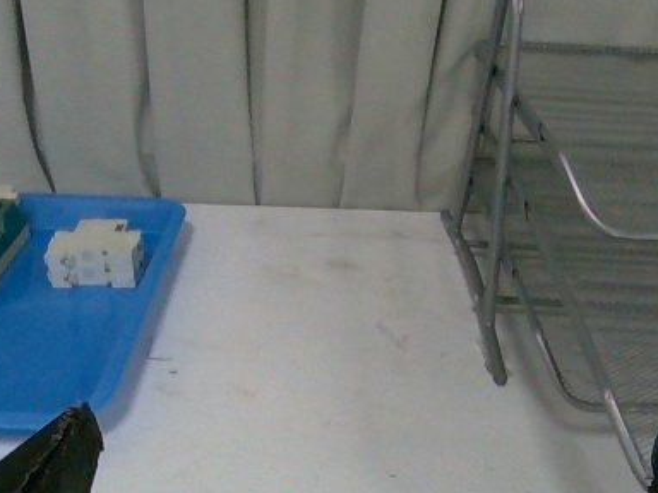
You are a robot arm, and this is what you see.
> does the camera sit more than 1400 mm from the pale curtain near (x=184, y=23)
nope
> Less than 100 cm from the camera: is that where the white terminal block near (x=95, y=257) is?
yep
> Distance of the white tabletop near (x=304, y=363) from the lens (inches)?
20.3 in
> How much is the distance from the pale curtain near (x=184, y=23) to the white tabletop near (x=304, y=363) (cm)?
33.1 cm
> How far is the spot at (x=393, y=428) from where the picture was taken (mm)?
461 mm
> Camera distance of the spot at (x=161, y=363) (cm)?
50.7 cm
